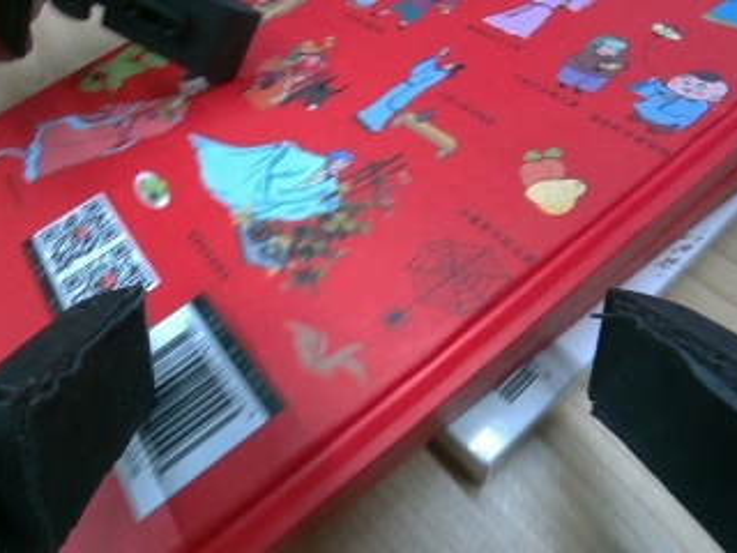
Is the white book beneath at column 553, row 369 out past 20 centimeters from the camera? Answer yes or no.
no
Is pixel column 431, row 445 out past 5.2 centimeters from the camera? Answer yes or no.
yes
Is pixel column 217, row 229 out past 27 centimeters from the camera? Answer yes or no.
no
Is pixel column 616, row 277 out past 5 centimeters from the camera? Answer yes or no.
yes
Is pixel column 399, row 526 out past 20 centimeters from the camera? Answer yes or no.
no
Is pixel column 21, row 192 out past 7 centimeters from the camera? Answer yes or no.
yes
